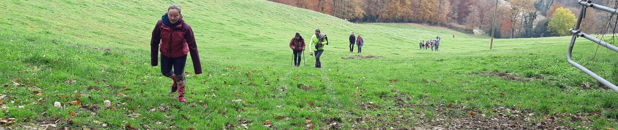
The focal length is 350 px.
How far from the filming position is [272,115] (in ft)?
21.6

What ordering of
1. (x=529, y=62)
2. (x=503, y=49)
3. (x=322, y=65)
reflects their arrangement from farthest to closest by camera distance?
(x=503, y=49) > (x=322, y=65) > (x=529, y=62)

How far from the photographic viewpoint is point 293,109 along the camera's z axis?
7078mm

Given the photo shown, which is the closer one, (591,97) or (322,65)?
(591,97)

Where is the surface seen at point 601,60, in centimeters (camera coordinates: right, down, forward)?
(1006, -14, 1211)

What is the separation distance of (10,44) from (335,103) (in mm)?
9120

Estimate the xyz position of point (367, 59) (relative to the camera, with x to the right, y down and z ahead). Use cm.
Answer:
(318, -27, 1919)

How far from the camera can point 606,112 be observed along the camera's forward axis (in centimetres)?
661

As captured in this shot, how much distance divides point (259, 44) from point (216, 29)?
8.40m

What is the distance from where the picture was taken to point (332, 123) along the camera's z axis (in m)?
6.39

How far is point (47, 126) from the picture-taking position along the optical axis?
5016mm

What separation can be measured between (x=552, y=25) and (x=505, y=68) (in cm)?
8102

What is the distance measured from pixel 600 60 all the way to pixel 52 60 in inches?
660

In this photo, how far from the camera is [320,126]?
6.25 metres

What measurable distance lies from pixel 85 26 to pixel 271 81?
20.4 metres

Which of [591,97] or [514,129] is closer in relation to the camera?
[514,129]

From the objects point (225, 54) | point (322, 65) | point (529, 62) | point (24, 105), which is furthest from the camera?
point (225, 54)

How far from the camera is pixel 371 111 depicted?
7297 millimetres

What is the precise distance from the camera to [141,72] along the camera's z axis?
944cm

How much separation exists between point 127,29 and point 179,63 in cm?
2441

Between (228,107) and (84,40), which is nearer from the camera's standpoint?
(228,107)

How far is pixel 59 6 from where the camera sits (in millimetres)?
30312

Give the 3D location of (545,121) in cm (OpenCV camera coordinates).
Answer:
(446, 107, 665)
